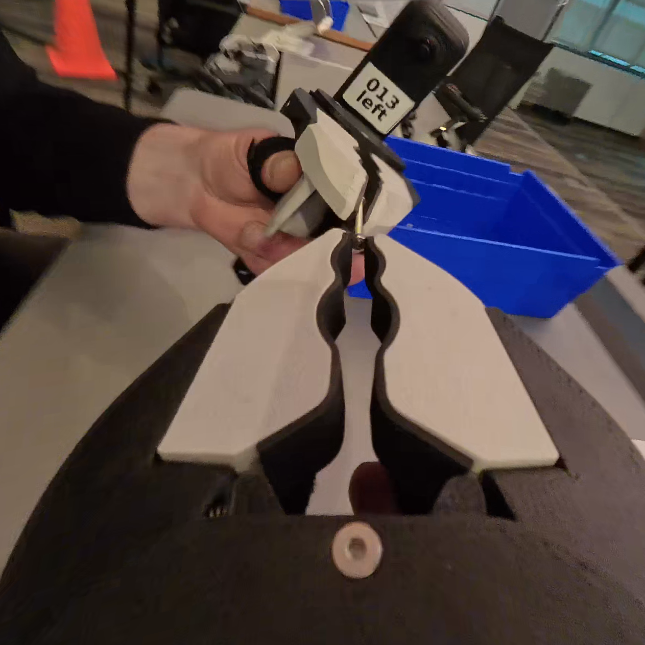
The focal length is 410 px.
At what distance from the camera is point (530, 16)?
1.475 meters

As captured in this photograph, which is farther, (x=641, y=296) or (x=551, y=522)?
(x=641, y=296)

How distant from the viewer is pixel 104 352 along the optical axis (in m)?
0.316

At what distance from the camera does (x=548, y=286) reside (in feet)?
1.408

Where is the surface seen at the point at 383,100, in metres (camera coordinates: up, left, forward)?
(0.144, -0.040, 0.245)

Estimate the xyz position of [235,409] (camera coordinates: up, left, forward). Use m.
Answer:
(-0.014, 0.015, 0.076)

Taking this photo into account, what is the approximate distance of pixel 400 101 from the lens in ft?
0.796

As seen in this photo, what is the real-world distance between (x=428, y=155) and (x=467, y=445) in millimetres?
518

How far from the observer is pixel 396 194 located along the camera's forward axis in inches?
6.68

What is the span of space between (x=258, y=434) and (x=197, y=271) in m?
0.343

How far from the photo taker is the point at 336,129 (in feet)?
0.640

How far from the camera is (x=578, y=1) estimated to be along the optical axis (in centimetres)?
397.2

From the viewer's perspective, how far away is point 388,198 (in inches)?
6.41

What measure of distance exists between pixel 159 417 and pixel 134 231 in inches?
14.91

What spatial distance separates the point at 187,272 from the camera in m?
0.387

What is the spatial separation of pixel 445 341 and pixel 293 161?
137mm

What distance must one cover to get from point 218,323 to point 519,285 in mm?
407

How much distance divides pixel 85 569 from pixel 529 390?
0.071 meters

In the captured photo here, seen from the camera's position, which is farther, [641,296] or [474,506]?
[641,296]

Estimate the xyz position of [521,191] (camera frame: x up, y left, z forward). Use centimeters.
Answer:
(18.9, -28.5, 54.6)
